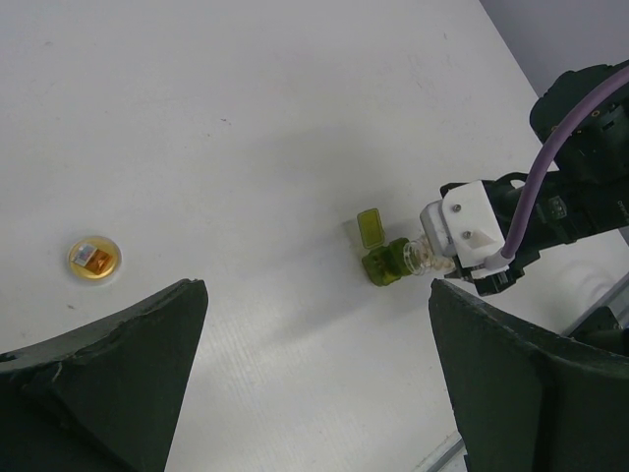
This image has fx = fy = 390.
- measured depth of pixel (423, 170): 522 mm
- depth at pixel (235, 179): 401 mm
- distance from camera to pixel (342, 329): 395 mm
- distance between pixel (290, 347) and pixel (235, 179): 179 mm
